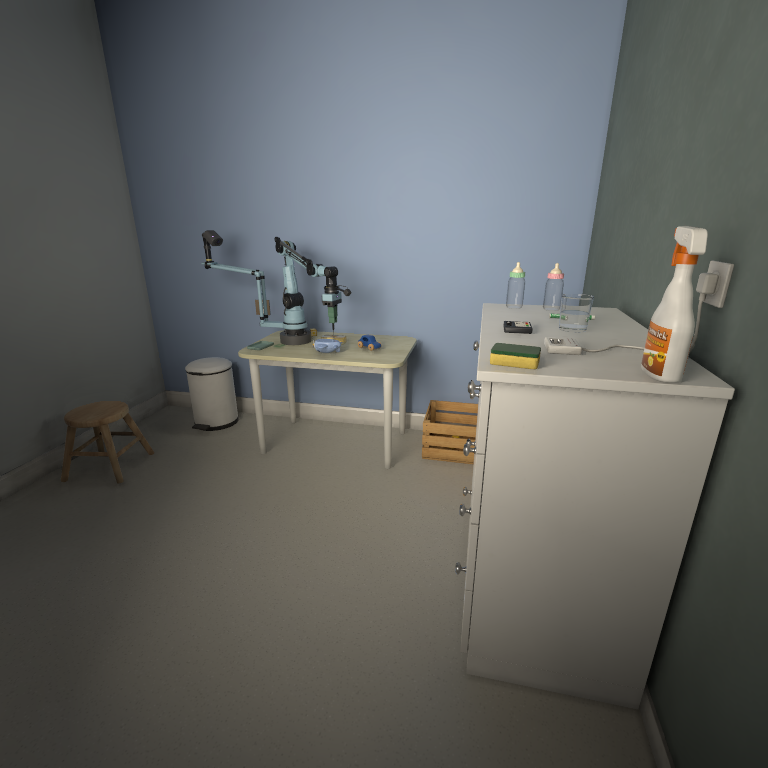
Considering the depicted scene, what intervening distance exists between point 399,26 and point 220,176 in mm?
1111

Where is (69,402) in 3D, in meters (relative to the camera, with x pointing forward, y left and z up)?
(2.198, 1.567, -0.092)

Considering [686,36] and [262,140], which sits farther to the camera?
[262,140]

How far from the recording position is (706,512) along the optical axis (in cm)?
86.9

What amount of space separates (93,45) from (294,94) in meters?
1.049

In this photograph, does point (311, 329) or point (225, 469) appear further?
point (311, 329)

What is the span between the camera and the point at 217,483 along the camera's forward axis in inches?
79.73

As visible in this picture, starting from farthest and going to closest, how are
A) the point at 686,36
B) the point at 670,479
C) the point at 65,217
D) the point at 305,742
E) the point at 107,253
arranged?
the point at 107,253, the point at 65,217, the point at 686,36, the point at 305,742, the point at 670,479

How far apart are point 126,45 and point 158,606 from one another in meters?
2.587

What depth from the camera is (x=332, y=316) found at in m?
1.992

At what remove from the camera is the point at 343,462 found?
2.202m

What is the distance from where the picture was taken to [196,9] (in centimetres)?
207.6

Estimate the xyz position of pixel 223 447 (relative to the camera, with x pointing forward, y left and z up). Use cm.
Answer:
(234.8, 85.4, -33.8)

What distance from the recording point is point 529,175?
2.005 m

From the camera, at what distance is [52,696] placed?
3.663ft

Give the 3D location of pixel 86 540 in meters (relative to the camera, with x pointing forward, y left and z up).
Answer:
(1.663, 1.121, -0.590)

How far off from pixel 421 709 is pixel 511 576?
0.410 meters

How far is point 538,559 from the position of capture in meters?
1.004

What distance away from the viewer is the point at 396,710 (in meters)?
1.085

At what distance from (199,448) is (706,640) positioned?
2.191 m

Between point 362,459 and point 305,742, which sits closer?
point 305,742

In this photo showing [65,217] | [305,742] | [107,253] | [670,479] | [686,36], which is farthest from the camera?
[107,253]

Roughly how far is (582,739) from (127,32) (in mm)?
3297
